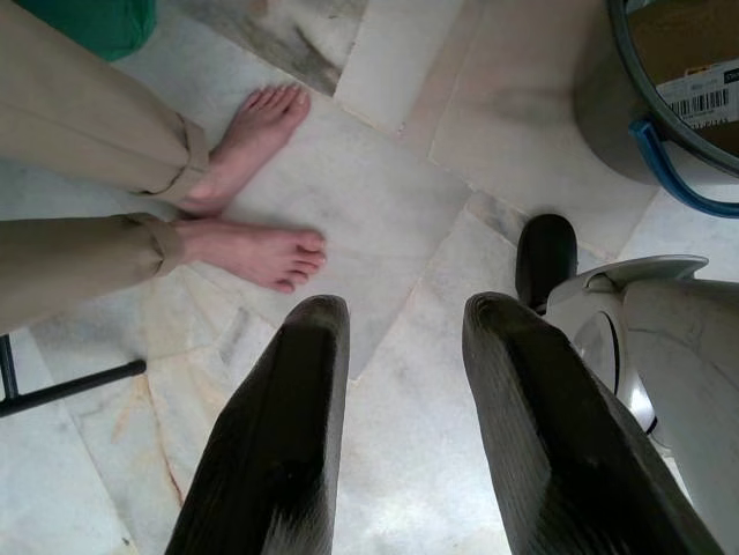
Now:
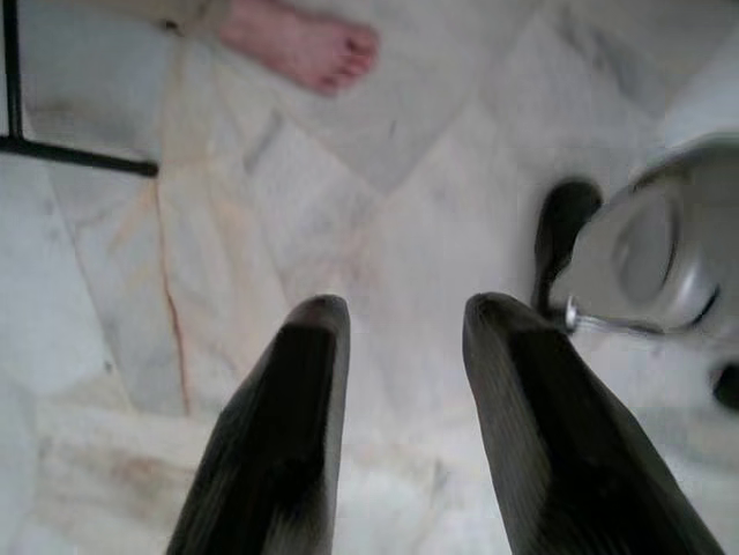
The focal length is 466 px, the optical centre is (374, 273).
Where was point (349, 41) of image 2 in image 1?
[298, 246]
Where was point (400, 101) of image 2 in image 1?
[352, 293]
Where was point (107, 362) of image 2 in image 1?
[125, 538]
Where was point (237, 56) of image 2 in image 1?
[201, 261]
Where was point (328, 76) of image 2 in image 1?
[283, 278]
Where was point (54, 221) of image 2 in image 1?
[61, 416]
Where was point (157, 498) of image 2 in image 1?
out of view
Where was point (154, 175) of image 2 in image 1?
[143, 370]
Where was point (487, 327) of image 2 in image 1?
on the gripper
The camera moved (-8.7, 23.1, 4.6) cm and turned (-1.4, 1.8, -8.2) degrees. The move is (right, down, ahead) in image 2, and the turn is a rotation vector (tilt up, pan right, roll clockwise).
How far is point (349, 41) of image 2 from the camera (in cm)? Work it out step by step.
Match in image 1: (298, 246)
Lens distortion: small
Corrected for the turn = (298, 246) rotated by (1.4, -1.8, 8.2) degrees = (288, 223)
Disparity in y = 223 - 41 = 182 px
Pixels from centre = 223 - 273 = -50 px
Depth = (focal length * move down - pixels from centre * move ahead) / disparity = (466 * 23.1 - (-50) * 4.6) / 182 = (10764.6 - (-230)) / 182 = 10994.6 / 182 = 60.4 cm
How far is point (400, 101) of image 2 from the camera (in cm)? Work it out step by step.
Match in image 1: (352, 293)
Lens distortion: small
Corrected for the turn = (352, 293) rotated by (1.4, -1.8, 8.2) degrees = (336, 277)
Disparity in y = 277 - 101 = 176 px
Pixels from centre = 277 - 273 = 4 px
Depth = (focal length * move down - pixels from centre * move ahead) / disparity = (466 * 23.1 - 4 * 4.6) / 176 = (10764.6 - 18.4) / 176 = 10746.2 / 176 = 61.1 cm
